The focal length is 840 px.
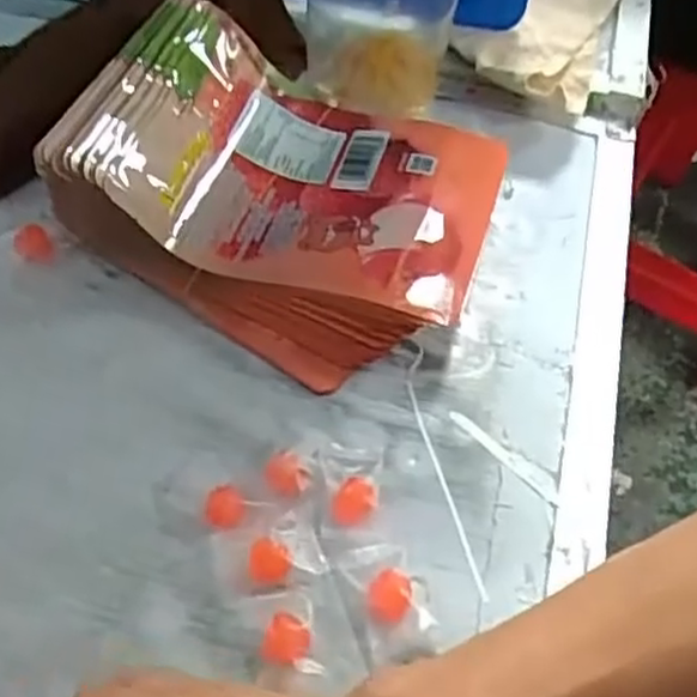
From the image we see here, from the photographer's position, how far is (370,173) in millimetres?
512

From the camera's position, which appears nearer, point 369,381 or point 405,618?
point 405,618

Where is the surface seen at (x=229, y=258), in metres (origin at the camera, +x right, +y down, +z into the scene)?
(-0.070, -0.053, 0.484)

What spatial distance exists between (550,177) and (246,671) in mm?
374

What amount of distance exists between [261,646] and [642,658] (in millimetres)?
159

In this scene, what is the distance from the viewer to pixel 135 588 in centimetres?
40.1

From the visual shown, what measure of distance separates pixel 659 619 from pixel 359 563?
0.137 meters

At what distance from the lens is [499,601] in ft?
1.327

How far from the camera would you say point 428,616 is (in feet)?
1.278

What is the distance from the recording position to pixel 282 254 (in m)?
0.475

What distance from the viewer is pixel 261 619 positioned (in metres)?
0.388

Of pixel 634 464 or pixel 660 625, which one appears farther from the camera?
pixel 634 464

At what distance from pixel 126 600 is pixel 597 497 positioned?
0.240 metres

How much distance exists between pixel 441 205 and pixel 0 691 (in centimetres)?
33.8

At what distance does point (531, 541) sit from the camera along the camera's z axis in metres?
0.421

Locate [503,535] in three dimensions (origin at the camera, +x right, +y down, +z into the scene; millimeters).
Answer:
(76, 91, 422)

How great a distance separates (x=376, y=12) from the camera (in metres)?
0.636

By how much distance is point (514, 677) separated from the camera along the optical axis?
32.8cm

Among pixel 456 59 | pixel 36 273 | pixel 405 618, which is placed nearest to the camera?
pixel 405 618

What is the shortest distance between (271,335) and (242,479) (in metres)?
0.088

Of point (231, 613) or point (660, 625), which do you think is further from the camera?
point (231, 613)

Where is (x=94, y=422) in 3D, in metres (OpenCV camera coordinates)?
(-0.138, 0.040, 0.450)

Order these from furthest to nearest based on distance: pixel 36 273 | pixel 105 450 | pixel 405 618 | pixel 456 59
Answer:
pixel 456 59
pixel 36 273
pixel 105 450
pixel 405 618
